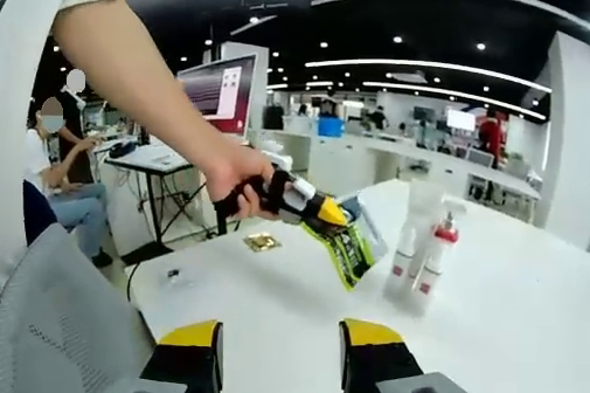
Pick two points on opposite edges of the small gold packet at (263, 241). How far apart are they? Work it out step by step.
Actual size ≈ 6.2 cm
Endpoints: (246, 245), (275, 239)
Apparent size = sqrt((275 - 246)^2 + (245 - 239)^2) = 30 px
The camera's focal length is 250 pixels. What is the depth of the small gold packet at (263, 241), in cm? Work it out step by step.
Distance from the camera = focal length * actual size / apparent size = 250 * 6.2 / 30 = 51.7 cm
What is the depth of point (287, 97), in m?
4.956
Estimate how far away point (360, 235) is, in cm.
35.1
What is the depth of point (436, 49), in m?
2.956
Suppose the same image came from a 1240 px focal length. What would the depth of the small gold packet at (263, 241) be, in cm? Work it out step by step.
Distance from the camera = focal length * actual size / apparent size = 1240 * 6.2 / 30 = 256.3 cm
